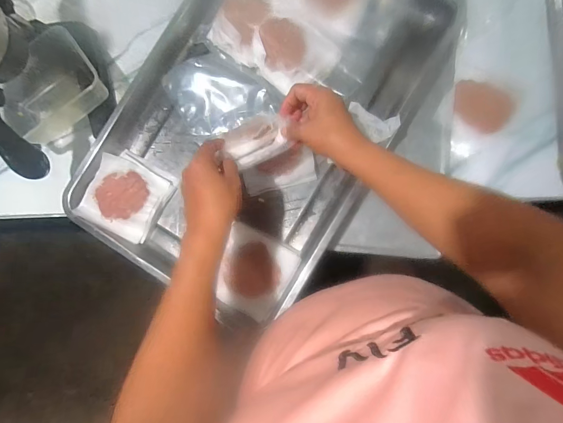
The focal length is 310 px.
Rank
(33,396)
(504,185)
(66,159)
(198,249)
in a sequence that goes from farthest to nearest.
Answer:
(33,396), (66,159), (504,185), (198,249)

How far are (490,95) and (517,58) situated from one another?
0.228 ft

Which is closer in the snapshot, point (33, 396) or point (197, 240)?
point (197, 240)

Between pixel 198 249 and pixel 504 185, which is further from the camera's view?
pixel 504 185

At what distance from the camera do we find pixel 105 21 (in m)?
0.579

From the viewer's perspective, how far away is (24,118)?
1.726 feet

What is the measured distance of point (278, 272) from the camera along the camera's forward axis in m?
0.476

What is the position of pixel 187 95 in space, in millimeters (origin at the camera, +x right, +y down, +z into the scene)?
(-159, -194, 521)

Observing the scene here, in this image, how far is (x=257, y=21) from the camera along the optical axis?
1.604 ft

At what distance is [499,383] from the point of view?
146 mm

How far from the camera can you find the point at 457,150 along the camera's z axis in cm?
49.2

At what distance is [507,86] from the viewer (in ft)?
1.618

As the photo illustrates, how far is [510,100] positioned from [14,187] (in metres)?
0.882

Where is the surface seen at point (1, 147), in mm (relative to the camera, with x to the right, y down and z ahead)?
(-367, -84, 407)

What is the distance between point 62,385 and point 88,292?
41.7 cm

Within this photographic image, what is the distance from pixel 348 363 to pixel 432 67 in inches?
18.31

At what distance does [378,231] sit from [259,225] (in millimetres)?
187

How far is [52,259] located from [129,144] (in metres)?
1.159

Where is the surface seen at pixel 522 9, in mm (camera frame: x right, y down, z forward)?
(386, -323, 495)

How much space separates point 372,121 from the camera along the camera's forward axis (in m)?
0.447

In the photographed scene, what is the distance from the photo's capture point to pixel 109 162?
0.507 metres

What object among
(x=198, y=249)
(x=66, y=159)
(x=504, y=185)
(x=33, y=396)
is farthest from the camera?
(x=33, y=396)
